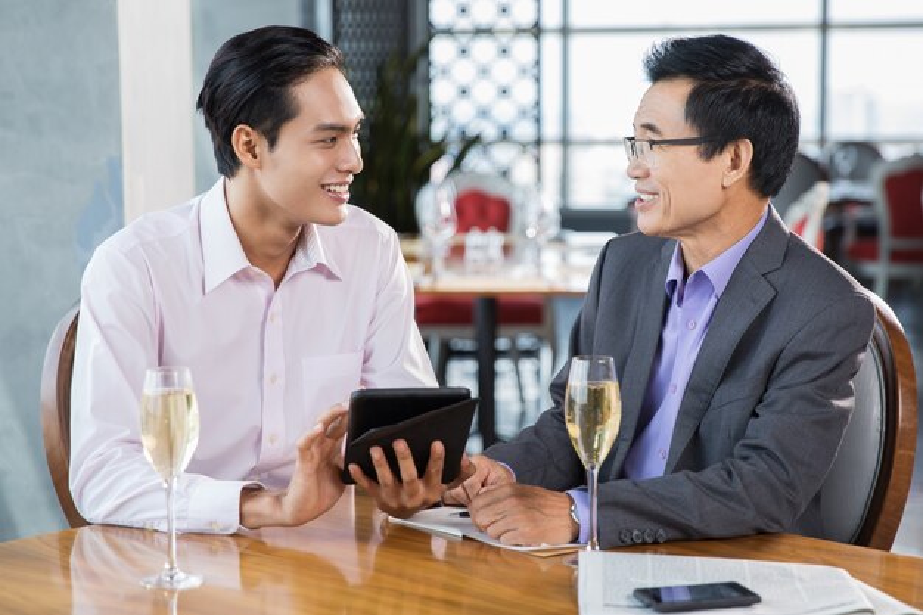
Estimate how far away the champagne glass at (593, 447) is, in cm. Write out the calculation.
Endpoints: (593, 356), (593, 549)
Actual span ≈ 22.5 cm
Apparent span = 549 − 356 = 193 px
Focal length ≈ 1290 px
Distance = focal length × actual span / apparent span = 1290 × 22.5 / 193 = 150.4 cm
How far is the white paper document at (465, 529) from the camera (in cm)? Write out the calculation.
Endpoints: (388, 517), (570, 552)
Actual span ≈ 24.0 cm
Apparent span = √((570 − 388)² + (552 − 517)²) = 185 px
Distance = focal length × actual span / apparent span = 1290 × 24.0 / 185 = 167.4 cm
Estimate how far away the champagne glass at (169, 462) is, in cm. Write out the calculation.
Endpoints: (168, 366), (172, 589)
Actual span ≈ 24.7 cm
Apparent span = √((172 − 168)² + (589 − 366)²) = 223 px
Distance = focal length × actual span / apparent span = 1290 × 24.7 / 223 = 142.9 cm
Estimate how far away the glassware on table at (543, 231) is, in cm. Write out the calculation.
Endpoints: (536, 188), (536, 274)
Actual span ≈ 30.9 cm
Apparent span = 274 − 188 = 86 px
Distance = focal length × actual span / apparent span = 1290 × 30.9 / 86 = 463.5 cm
